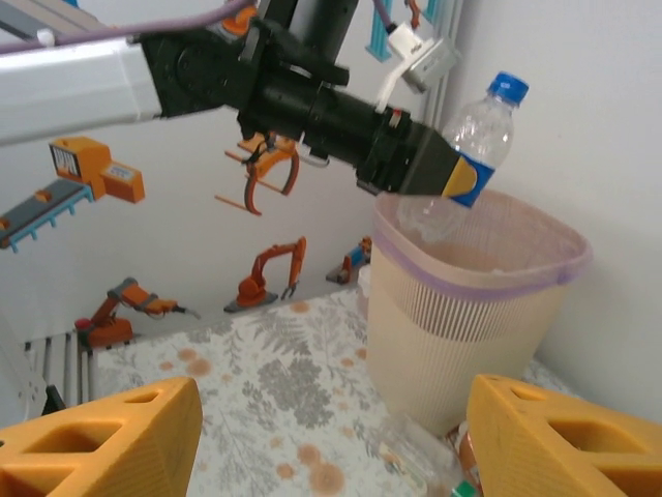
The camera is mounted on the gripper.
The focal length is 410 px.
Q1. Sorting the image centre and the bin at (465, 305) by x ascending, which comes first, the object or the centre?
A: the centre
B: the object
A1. A: the centre

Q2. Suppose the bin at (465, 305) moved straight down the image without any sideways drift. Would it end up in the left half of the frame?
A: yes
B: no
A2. B: no

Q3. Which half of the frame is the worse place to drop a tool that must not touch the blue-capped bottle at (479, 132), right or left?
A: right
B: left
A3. A: right

